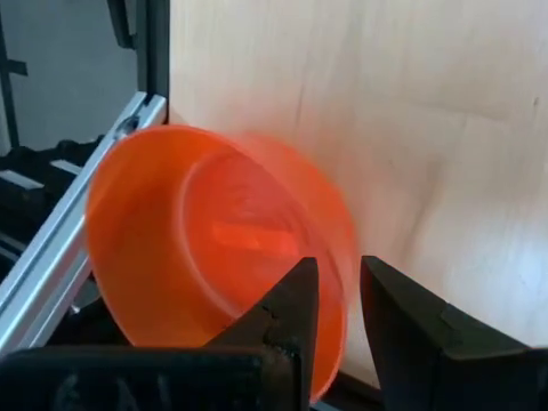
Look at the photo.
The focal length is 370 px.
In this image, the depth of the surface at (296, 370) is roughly 0.058 m.
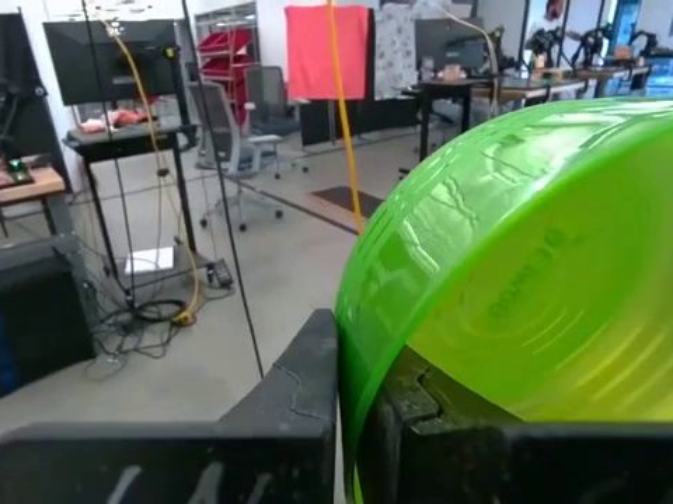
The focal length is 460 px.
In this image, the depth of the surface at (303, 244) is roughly 3.236 m.
